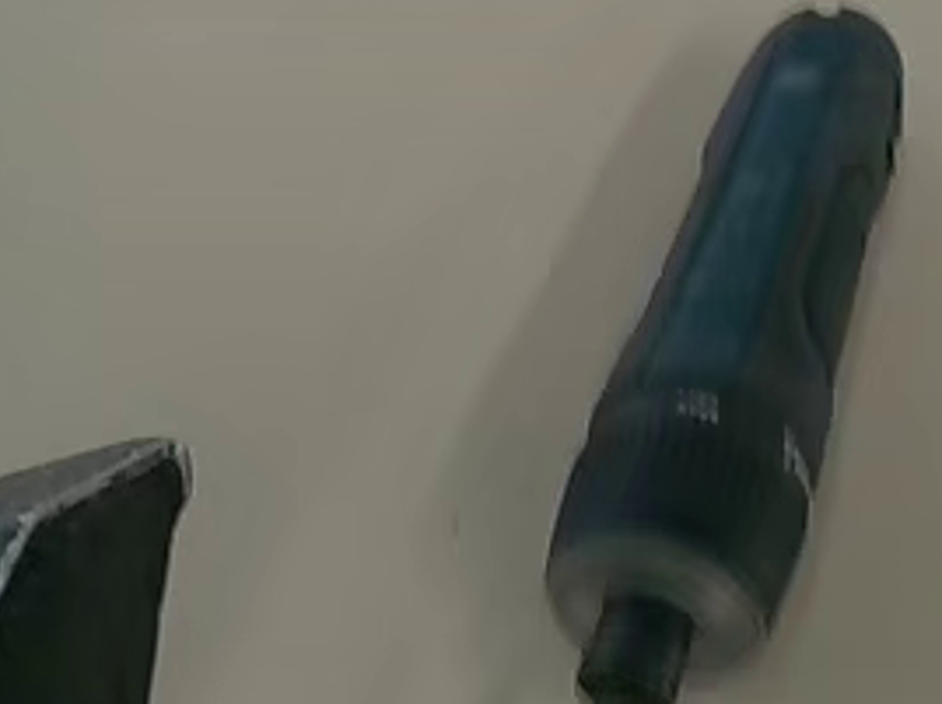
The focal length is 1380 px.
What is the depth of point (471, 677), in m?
0.195
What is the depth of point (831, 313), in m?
0.230
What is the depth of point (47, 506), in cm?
7.9
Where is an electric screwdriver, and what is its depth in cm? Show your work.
Pixel: (744, 337)
Edge pixels: (561, 496), (794, 573)
Apparent size = √((794 − 561)² + (573 − 496)²) = 245 px
Real size ≈ 3.5 cm
Depth = focal length × real size / apparent size = 1380 × 3.5 / 245 = 19.7 cm
